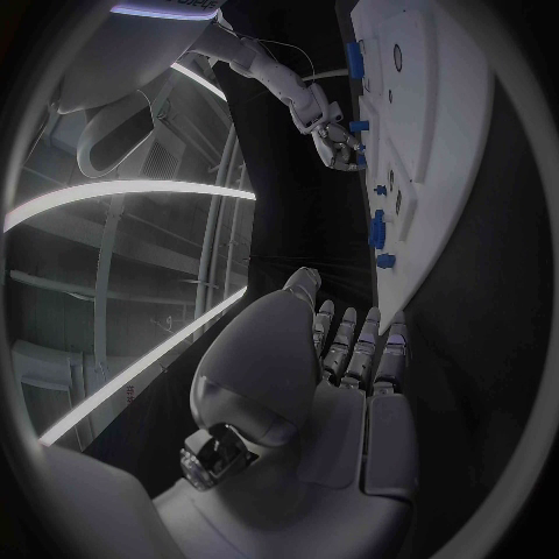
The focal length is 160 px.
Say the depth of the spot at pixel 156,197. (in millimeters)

1738 mm.

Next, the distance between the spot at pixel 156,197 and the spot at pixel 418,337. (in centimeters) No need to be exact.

270 cm.

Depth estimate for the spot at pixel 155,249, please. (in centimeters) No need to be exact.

163 cm.

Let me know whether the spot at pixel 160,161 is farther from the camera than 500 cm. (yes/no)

No.

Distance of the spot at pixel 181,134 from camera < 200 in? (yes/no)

Yes.

